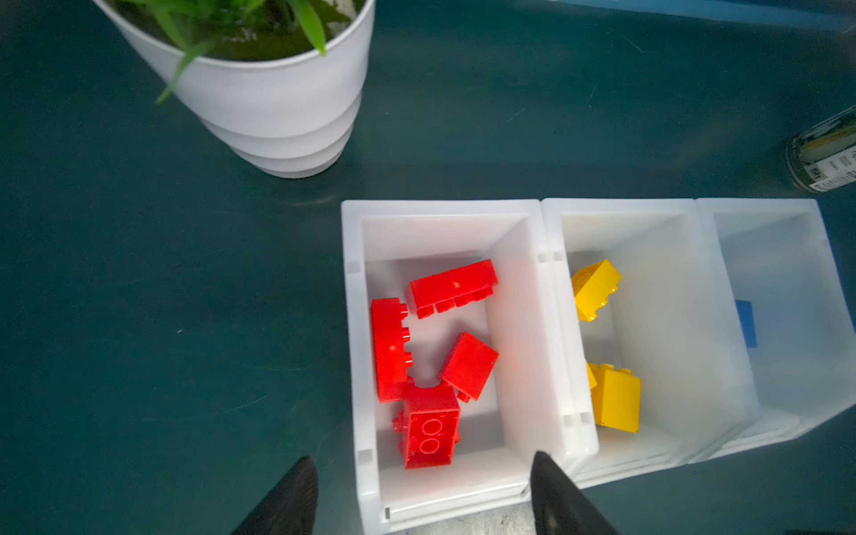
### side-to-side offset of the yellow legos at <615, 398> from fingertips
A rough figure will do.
15 centimetres right

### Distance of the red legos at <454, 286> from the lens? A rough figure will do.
22 centimetres

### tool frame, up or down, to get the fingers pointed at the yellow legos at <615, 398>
down

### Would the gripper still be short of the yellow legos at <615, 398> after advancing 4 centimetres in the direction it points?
yes

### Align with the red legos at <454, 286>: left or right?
right

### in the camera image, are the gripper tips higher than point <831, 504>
yes

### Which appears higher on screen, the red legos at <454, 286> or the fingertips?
the red legos at <454, 286>

